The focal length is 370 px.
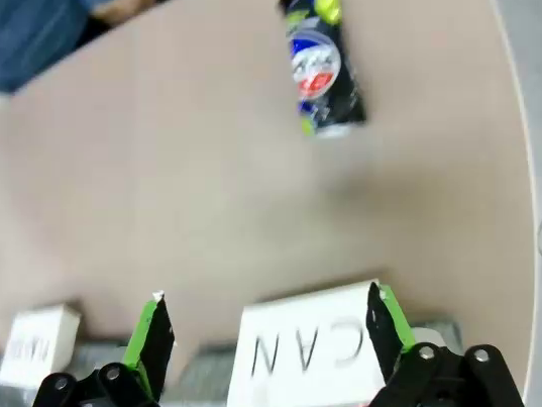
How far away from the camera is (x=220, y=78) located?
1.034 ft

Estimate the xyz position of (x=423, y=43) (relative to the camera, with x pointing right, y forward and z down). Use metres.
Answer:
(0.127, 0.268, -0.133)

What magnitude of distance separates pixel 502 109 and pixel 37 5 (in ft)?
1.649

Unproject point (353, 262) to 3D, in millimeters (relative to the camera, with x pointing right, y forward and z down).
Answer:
(74, 318, 51)

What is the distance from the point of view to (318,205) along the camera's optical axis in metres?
0.316

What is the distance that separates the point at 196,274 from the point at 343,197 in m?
0.164

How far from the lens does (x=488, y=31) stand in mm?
251

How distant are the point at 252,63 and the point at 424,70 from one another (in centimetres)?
14.6

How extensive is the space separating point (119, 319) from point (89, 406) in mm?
348

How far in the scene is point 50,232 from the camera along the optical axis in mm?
402

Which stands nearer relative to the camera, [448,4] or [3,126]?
[448,4]

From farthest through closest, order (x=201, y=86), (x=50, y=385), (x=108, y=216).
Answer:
(x=108, y=216) > (x=201, y=86) > (x=50, y=385)

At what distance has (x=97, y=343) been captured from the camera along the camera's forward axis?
414 mm

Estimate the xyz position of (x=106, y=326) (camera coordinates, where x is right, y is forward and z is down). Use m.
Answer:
(-0.202, 0.405, 0.152)

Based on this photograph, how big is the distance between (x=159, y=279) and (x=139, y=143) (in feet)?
0.467

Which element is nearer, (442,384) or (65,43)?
(442,384)

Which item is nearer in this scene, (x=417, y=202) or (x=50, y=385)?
(x=50, y=385)

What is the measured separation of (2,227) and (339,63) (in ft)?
1.603

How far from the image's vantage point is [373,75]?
0.932ft

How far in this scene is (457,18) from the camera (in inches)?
10.06

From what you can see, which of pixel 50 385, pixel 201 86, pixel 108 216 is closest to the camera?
pixel 50 385

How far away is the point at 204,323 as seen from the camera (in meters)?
0.368

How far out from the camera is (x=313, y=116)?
0.843 ft
